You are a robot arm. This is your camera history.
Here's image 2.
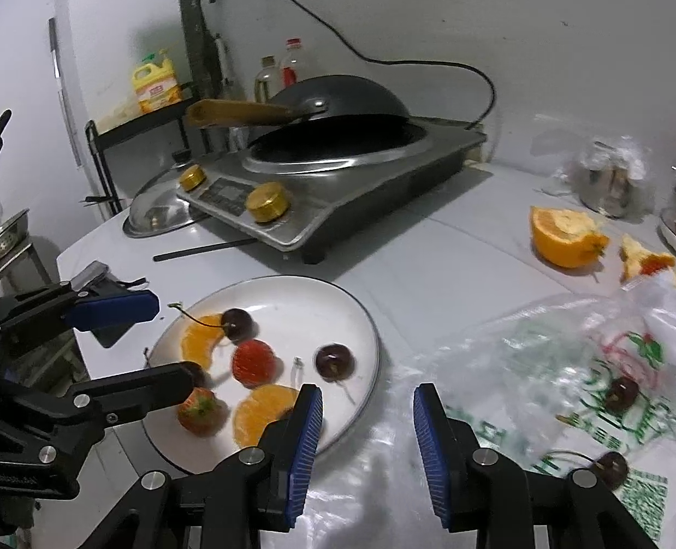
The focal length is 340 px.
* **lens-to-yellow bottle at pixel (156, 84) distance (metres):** 0.826
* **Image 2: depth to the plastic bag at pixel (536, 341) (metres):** 0.183
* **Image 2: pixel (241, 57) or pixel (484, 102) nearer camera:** pixel (484, 102)
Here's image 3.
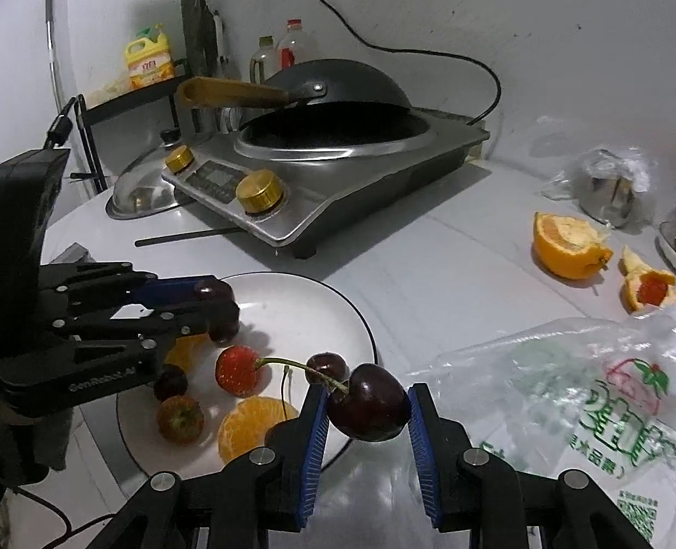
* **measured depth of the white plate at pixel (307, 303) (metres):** 0.262
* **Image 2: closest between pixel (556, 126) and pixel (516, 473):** pixel (516, 473)
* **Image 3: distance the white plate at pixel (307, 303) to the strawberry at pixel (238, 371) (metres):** 0.083
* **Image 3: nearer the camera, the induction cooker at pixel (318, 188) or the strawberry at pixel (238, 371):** strawberry
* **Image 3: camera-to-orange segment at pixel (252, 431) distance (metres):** 0.173
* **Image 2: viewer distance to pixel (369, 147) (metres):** 0.393
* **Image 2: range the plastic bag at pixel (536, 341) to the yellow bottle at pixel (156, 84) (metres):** 1.151
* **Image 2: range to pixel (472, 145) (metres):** 0.437
